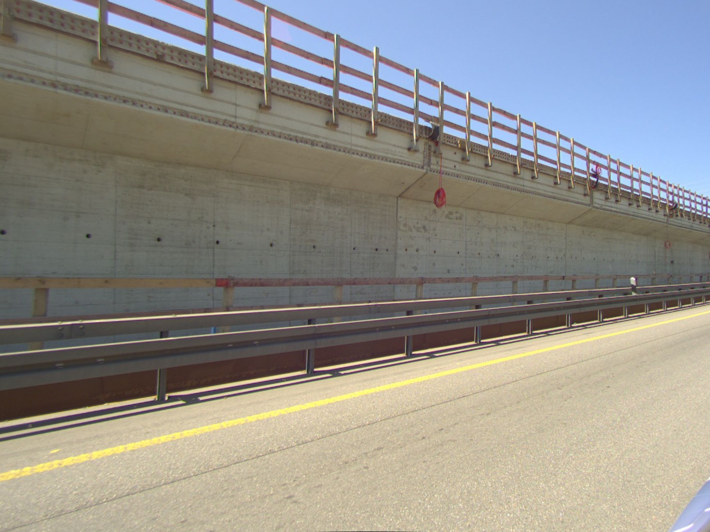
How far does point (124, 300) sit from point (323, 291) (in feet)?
14.0

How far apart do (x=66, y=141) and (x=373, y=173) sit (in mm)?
6227

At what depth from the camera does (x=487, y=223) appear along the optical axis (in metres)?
14.8

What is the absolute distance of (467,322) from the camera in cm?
801

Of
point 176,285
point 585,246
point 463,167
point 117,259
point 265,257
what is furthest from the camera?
point 585,246

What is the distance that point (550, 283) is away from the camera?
47.7 feet

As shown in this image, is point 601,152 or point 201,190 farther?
point 601,152

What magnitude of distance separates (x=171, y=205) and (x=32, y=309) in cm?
274

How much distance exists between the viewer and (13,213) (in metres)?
7.02

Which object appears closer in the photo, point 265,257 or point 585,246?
point 265,257

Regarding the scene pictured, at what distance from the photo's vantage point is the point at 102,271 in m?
7.77

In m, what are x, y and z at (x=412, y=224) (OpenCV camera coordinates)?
(1.65, -1.14, 12.51)

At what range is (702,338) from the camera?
9.04m

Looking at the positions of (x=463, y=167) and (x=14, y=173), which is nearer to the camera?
(x=14, y=173)

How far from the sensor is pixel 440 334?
8975 mm

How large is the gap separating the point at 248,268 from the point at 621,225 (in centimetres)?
1963

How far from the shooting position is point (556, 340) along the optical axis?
8791 mm

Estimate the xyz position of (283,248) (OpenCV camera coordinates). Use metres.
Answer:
(-1.59, -0.38, 9.95)

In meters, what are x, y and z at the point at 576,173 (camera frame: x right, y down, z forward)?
(8.45, -3.40, 16.46)

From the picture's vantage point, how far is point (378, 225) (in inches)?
461

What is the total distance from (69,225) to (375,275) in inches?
267

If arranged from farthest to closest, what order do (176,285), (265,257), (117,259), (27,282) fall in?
(265,257) → (117,259) → (176,285) → (27,282)

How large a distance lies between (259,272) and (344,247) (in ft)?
7.66
